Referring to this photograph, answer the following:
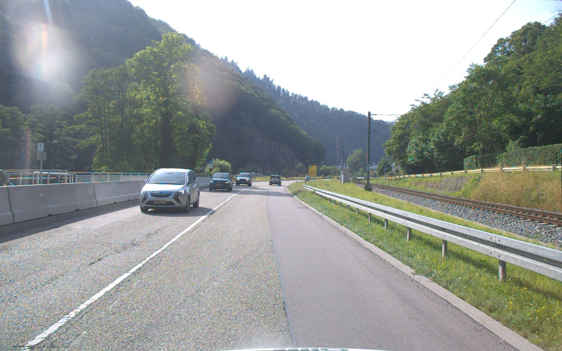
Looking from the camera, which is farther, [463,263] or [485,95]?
[485,95]

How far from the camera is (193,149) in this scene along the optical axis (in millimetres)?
64291

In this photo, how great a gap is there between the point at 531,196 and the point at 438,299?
21198 mm

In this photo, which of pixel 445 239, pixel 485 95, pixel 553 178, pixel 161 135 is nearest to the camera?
pixel 445 239

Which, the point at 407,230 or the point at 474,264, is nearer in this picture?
the point at 474,264

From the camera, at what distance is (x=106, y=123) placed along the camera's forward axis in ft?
190

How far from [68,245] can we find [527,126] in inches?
1966

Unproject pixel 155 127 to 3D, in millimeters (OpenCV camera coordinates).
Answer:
(-15941, -5300, 57787)

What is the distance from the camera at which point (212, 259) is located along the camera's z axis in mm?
8687

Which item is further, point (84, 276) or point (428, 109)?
point (428, 109)

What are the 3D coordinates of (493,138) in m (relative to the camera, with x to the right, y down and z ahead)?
(23.66, -3.74, 53.73)

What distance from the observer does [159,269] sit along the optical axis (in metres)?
7.58

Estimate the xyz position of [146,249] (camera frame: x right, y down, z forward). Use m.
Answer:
(-2.85, 1.51, 9.72)

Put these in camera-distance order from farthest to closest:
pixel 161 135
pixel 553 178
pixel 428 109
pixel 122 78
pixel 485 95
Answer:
1. pixel 428 109
2. pixel 161 135
3. pixel 122 78
4. pixel 485 95
5. pixel 553 178

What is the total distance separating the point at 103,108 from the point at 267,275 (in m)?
54.3

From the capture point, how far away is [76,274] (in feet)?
23.5

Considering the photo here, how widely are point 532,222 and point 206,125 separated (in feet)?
162

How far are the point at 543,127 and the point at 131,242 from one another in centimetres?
4663

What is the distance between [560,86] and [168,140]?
45.9 m

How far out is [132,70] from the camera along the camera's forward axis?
5725 cm

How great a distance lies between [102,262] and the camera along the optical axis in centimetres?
812

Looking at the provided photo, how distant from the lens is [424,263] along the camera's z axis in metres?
7.56

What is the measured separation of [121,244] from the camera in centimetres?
1037
